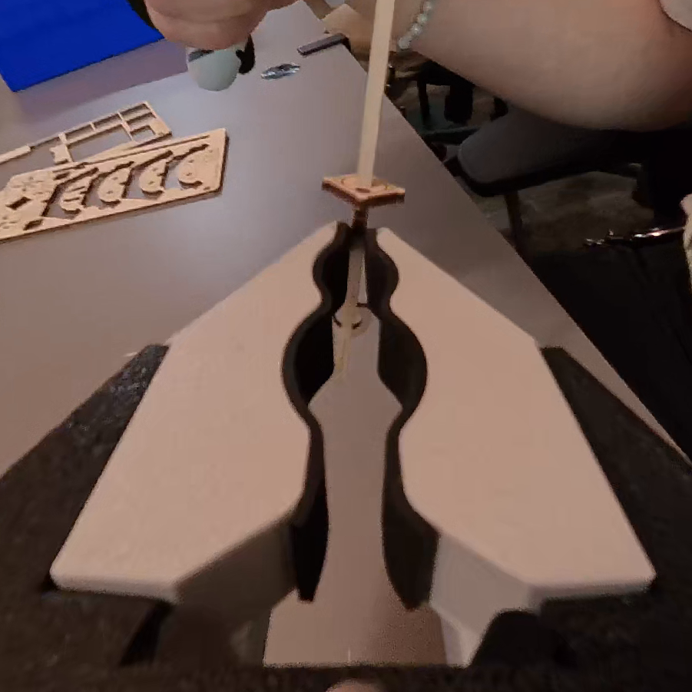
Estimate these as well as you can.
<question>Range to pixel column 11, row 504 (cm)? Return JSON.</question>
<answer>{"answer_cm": 7.5}</answer>
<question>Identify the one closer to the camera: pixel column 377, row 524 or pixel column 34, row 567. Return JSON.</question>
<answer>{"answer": "pixel column 34, row 567"}</answer>
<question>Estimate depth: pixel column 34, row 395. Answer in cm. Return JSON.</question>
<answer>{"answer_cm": 28.7}</answer>
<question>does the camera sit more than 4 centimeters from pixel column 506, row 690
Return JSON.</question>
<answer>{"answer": true}</answer>
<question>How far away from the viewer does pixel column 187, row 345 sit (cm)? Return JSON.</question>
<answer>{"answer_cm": 9.8}</answer>
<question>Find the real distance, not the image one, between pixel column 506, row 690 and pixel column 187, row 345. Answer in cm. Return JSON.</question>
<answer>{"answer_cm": 6.5}</answer>
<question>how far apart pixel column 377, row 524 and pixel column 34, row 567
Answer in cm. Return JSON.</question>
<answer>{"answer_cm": 14.8}</answer>
